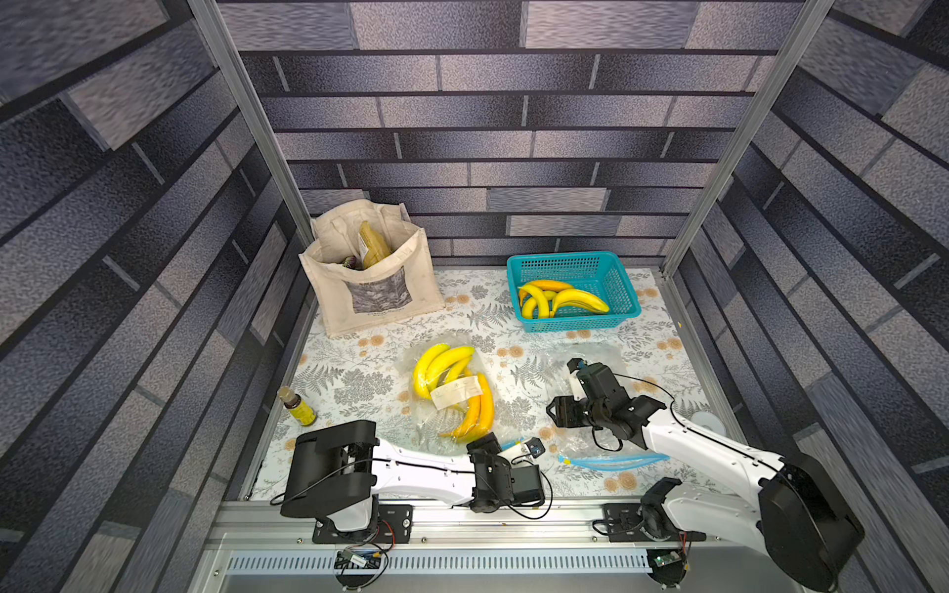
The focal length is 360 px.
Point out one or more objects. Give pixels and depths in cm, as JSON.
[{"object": "white round cap", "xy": [707, 419], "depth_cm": 84.4}, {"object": "small yellow glass bottle", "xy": [302, 411], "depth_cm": 84.0}, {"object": "yellow item in tote", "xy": [378, 247], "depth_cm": 95.7}, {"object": "beige canvas tote bag", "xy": [405, 284], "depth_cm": 98.7}]
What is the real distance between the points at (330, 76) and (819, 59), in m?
1.021
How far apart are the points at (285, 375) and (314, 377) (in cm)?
12.4
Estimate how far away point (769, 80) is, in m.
0.799
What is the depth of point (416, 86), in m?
0.833
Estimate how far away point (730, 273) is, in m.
0.969
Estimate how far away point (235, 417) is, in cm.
81.5
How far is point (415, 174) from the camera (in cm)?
100.8
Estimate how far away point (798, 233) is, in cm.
75.7
